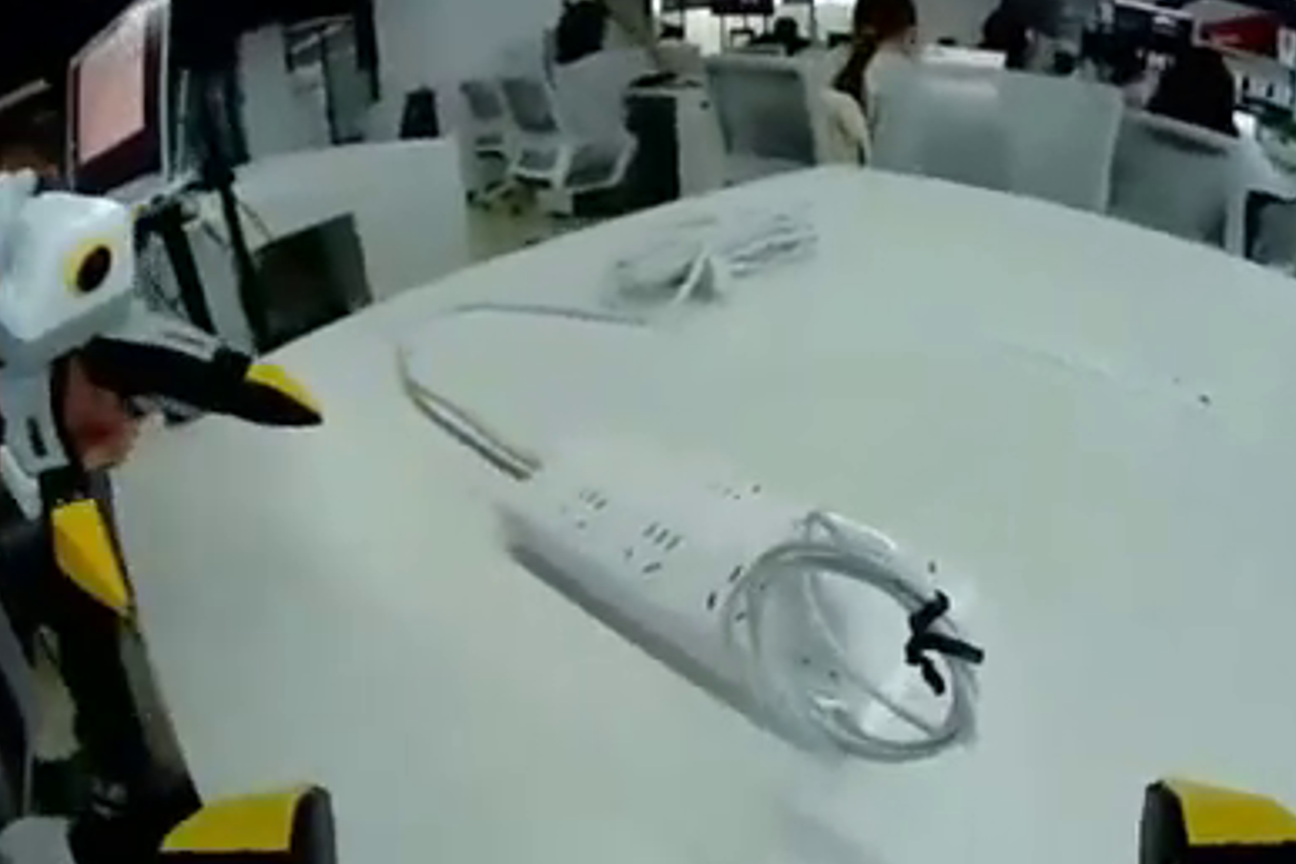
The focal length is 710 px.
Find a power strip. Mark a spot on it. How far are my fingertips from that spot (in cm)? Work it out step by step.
Where the fingertips would meet: at (798, 782), depth ≈ 12.8 cm
Power strip: at (721, 550), depth ≈ 28.2 cm
Forward = object depth − fingertip depth = 28.2 − 12.8 = 15.4 cm
Right of the fingertips ≈ -1.8 cm
Down from the fingertips ≈ -3.2 cm
Total distance = √(forward² + right² + down²) = √(15.4² + (-1.8)² + (-3.2)²) = 15.8 cm
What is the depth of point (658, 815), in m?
0.219
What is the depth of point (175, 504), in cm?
37.5
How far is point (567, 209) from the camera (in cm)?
313.9
